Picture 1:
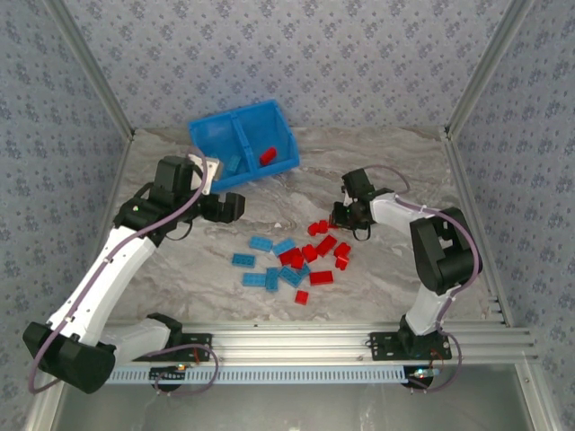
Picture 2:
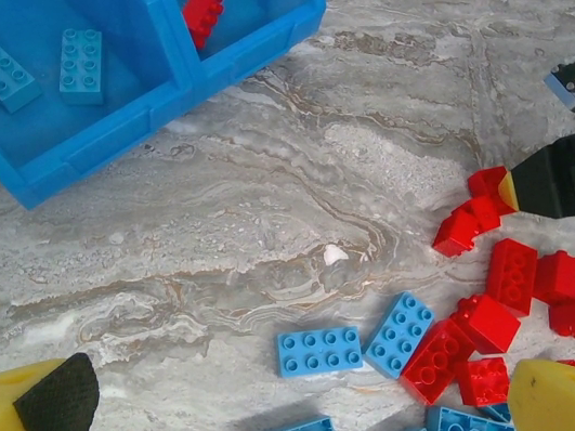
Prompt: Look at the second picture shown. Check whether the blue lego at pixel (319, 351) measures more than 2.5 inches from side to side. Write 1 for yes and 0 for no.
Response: 0

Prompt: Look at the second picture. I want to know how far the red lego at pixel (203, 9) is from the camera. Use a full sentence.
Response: Looking through the camera, the red lego at pixel (203, 9) is about 15.2 inches away.

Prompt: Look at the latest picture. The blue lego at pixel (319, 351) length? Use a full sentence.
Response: The overall length of the blue lego at pixel (319, 351) works out to 2.6 inches.

